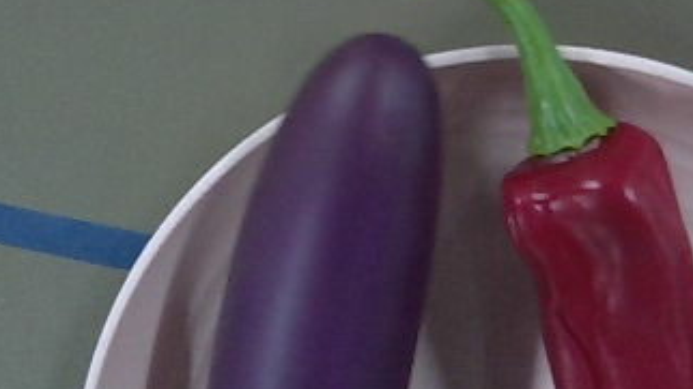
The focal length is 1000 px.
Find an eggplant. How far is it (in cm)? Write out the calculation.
Pixel: (319, 317)
Endpoints: (225, 292), (417, 328)
Span in the image = √((417 − 225)² + (328 − 292)²) = 195 px
Real span ≈ 4.0 cm
Depth = focal length × real span ÷ span in the image = 1000 × 4.0 ÷ 195 = 20.5 cm
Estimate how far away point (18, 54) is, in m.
0.263
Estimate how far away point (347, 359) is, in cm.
19.4
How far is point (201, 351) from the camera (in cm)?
24.7
